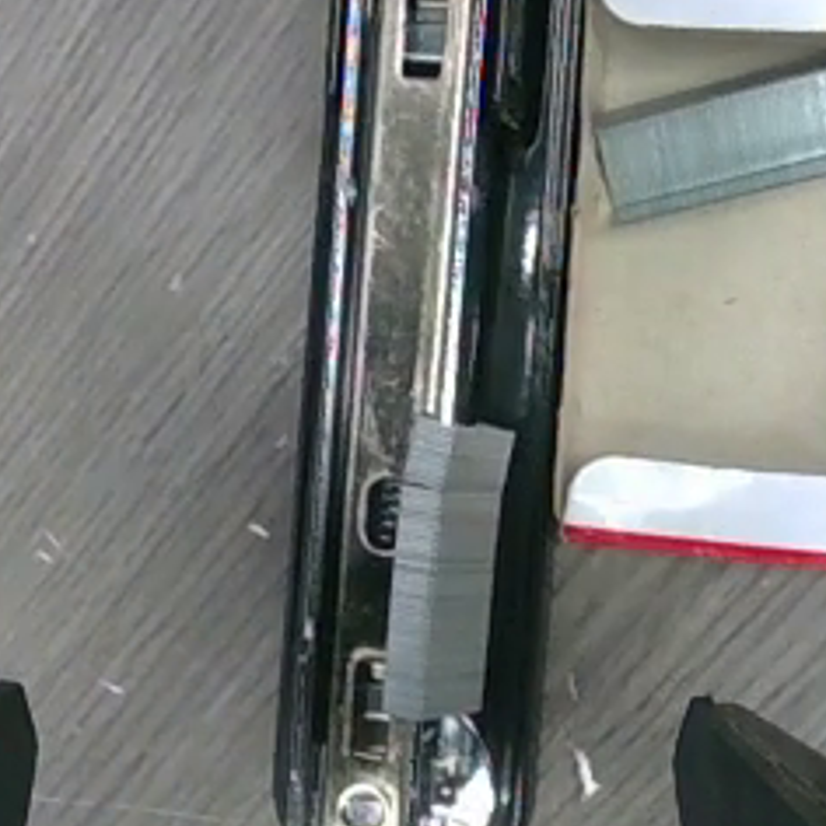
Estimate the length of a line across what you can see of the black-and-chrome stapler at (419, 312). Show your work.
Physical span ≈ 3.1 cm
Endpoints: (311, 306), (563, 322)
Span in pixels = √((563 − 311)² + (322 − 306)²) = 253 px
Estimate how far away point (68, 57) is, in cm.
19.3
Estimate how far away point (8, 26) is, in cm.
19.5
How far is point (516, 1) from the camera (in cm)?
15.4
